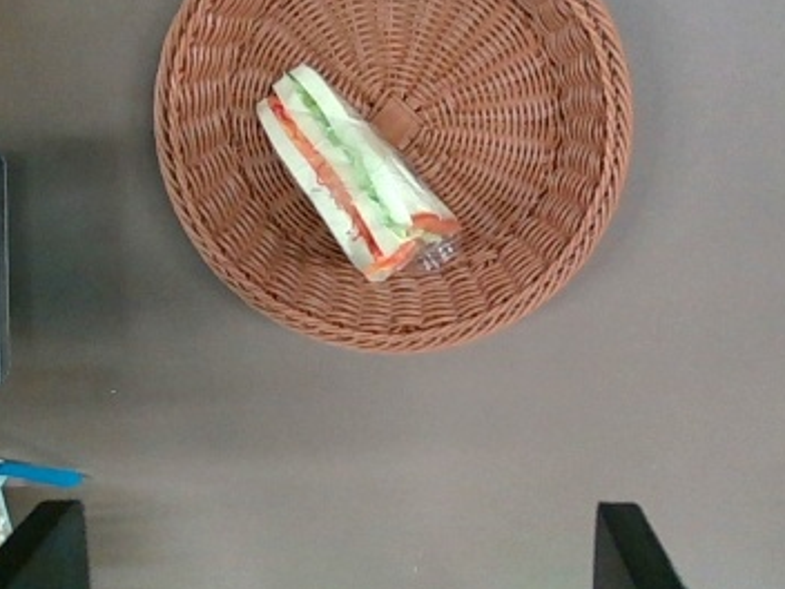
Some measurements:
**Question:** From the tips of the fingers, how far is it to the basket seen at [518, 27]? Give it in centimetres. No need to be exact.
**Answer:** The gap is 44 centimetres.

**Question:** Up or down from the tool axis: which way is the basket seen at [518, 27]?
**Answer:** Move the gripper up.

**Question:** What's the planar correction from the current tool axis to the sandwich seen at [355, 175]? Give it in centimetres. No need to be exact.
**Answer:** It's 2 centimetres left and 3 centimetres up.

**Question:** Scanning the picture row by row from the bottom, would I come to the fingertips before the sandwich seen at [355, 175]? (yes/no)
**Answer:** Yes.

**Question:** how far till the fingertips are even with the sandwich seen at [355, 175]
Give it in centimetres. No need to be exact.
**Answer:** Approximately 36 centimetres.

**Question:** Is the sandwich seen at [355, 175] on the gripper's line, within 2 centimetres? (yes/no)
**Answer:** No.

